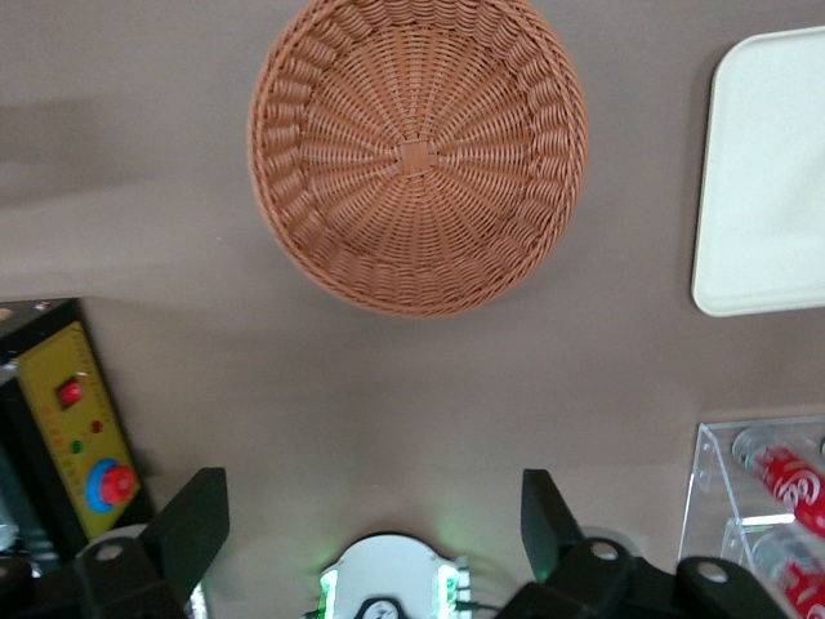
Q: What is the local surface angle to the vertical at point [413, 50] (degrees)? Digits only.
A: 88
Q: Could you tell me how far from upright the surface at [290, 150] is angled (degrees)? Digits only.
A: 34
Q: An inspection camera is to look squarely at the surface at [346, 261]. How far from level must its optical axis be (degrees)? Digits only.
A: 33
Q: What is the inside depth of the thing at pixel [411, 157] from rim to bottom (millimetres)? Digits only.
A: 43
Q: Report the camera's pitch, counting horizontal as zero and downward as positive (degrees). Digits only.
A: 68
